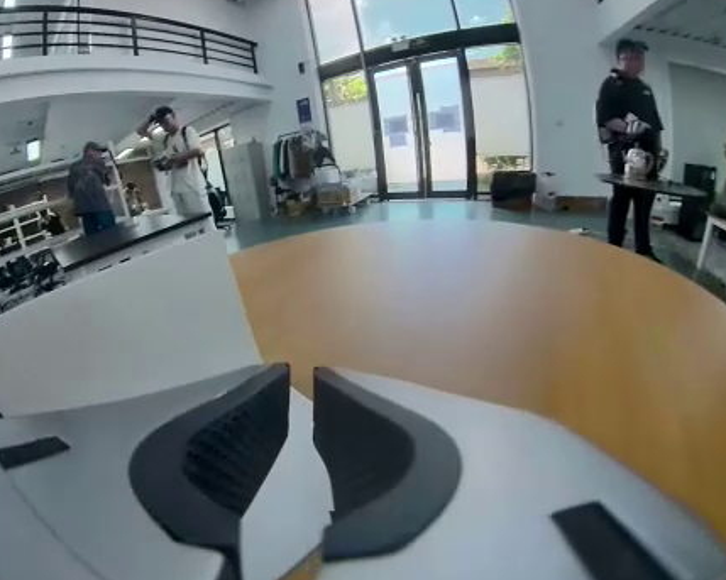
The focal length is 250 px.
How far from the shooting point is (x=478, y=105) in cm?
322.9

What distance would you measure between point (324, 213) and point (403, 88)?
8.231ft

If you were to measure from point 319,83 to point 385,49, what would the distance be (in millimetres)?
1323

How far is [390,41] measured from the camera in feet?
9.875

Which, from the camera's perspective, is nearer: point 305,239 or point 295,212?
point 305,239

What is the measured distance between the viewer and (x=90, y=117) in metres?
1.930

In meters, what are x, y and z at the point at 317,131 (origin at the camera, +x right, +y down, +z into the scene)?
(-0.703, -2.771, 3.869)

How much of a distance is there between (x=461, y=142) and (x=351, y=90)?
6.834 feet

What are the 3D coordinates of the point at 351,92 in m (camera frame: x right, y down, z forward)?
(-0.047, -3.410, 3.665)

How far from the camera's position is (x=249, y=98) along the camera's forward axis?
3.492 m

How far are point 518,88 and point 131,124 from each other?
265.24 inches

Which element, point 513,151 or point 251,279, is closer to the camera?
point 251,279

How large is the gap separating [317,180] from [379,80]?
2076mm

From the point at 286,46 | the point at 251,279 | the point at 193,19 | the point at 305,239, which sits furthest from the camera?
the point at 286,46

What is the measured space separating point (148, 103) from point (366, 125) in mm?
3809

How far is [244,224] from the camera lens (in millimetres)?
4264

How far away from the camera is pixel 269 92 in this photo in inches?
149.36

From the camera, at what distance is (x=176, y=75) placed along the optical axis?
83.32 inches

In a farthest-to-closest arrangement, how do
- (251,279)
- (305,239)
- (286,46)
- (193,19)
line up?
1. (286,46)
2. (193,19)
3. (305,239)
4. (251,279)

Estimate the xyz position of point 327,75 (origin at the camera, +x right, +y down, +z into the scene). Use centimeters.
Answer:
(-44.9, -380.3, 356.2)

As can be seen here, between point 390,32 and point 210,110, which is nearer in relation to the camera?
point 390,32

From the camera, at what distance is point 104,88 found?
136.0 centimetres

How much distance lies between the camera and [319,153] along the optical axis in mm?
3893
